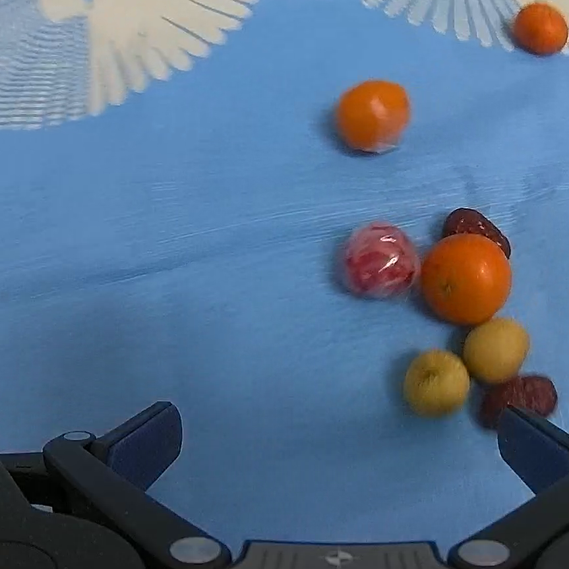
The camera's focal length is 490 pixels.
### With pixel columns counted from the left edge, is the centre column minus the small yellow-green fruit at x=498, y=347's column negative or positive?
Negative.

### On a centred gripper, which side is a bumper pad against the orange at x=465, y=275 least needed, right or left?
Left.

